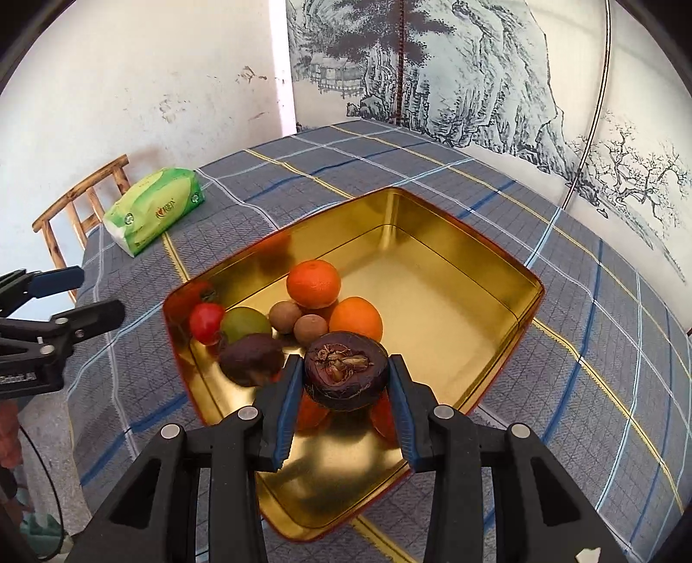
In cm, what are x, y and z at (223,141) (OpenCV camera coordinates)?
(-47.2, -59.1, 83.6)

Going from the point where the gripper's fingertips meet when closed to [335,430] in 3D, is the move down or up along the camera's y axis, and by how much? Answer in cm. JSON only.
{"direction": "down", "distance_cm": 4.9}

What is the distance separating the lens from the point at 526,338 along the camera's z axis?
0.625 ft

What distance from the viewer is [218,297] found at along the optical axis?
19.2cm

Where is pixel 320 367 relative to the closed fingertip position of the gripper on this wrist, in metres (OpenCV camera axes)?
(-0.011, -0.006, -0.022)

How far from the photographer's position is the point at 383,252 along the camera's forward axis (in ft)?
0.828

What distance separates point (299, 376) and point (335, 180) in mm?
315

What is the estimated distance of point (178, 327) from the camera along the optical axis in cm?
16.7

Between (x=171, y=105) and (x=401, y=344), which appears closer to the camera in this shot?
(x=401, y=344)

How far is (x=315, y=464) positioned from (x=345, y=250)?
188 millimetres

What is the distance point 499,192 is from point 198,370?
46.4 centimetres

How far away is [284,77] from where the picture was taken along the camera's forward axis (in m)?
0.768

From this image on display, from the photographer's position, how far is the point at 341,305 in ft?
0.574

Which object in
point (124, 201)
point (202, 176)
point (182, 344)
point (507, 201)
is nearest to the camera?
point (182, 344)

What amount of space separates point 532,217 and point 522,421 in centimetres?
31.3

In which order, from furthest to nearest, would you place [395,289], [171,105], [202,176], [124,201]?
[171,105]
[202,176]
[124,201]
[395,289]

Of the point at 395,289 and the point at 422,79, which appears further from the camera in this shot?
the point at 422,79

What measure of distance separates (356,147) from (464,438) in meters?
0.496

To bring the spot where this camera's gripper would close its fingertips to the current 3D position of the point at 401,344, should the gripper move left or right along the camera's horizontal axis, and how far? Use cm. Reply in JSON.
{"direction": "right", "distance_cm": 4.1}

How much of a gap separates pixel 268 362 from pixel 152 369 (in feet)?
0.378

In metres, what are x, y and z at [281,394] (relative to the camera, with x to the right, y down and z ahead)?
(-0.022, 0.035, 0.087)

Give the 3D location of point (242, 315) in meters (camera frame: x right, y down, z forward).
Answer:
(-0.067, 0.014, 0.166)

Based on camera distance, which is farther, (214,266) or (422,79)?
(422,79)

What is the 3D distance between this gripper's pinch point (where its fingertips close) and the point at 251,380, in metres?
0.060

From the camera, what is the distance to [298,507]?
0.384 ft

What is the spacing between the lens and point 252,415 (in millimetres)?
73

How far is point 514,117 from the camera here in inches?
15.71
